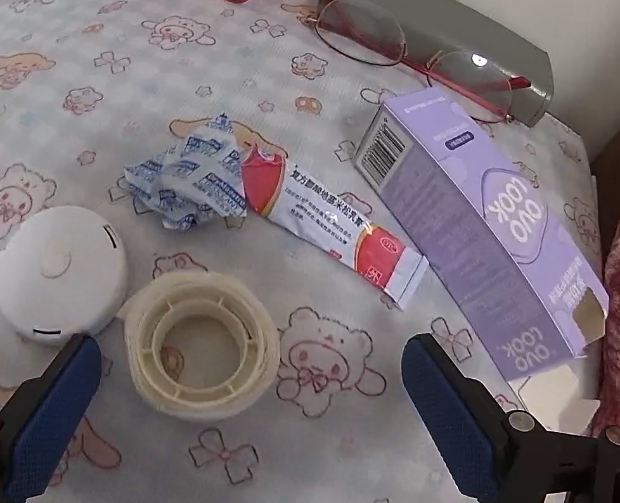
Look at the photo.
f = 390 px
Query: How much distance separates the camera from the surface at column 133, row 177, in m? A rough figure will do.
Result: approx. 0.14 meters
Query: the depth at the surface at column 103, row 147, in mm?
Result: approx. 141 millimeters
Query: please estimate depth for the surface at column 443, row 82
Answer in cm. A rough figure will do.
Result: approx. 20 centimeters
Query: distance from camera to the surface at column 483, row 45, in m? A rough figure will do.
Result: approx. 0.19 meters
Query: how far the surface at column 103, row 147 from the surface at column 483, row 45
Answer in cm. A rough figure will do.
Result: approx. 22 centimeters
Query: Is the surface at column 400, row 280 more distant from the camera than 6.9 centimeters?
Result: yes
